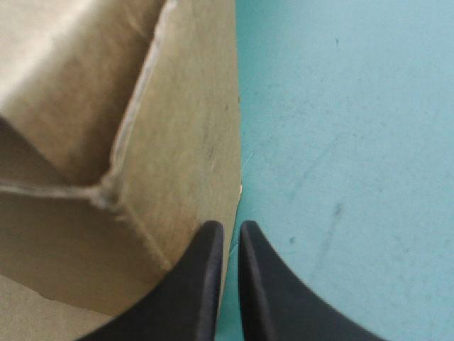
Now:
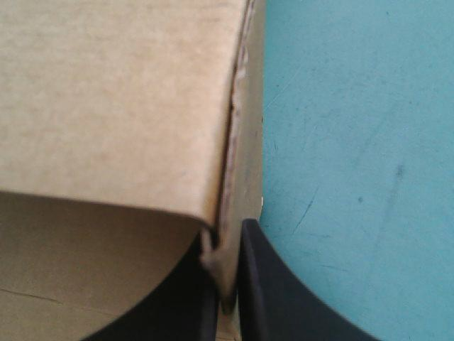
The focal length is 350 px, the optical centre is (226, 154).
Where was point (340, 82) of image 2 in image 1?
[283, 108]
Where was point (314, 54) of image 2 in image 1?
[258, 77]
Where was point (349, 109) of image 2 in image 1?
[289, 138]
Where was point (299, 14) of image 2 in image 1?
[247, 36]
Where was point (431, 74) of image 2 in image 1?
[379, 106]
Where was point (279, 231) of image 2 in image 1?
hidden
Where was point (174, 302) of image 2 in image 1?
on the gripper
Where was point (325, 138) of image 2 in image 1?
[261, 168]
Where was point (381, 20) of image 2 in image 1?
[331, 48]
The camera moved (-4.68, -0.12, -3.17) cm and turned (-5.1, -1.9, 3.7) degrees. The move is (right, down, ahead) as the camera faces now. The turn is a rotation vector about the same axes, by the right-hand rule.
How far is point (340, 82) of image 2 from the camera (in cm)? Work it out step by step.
Match in image 1: (283, 108)
Lens distortion: small
With the camera's turn undone = (283, 108) rotated by (5.1, 1.9, -3.7) degrees = (292, 71)
Parallax in x = 292 - 340 = -48 px
Pixels from centre = 292 - 226 = 66 px
Depth = (focal length * move right - pixels from centre * move ahead) / parallax = (350 * (-4.68) - 66 * (-3.17)) / (-48) = (-1638 - (-209.22)) / (-48) = -1428.78 / (-48) = 29.8 cm
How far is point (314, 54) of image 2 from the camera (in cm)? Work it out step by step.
Match in image 1: (258, 77)
Lens distortion: small
With the camera's turn undone = (258, 77) rotated by (5.1, 1.9, -3.7) degrees = (264, 41)
Parallax in x = 264 - 314 = -50 px
Pixels from centre = 264 - 226 = 38 px
Depth = (focal length * move right - pixels from centre * move ahead) / parallax = (350 * (-4.68) - 38 * (-3.17)) / (-50) = (-1638 - (-120.46)) / (-50) = -1517.54 / (-50) = 30.4 cm
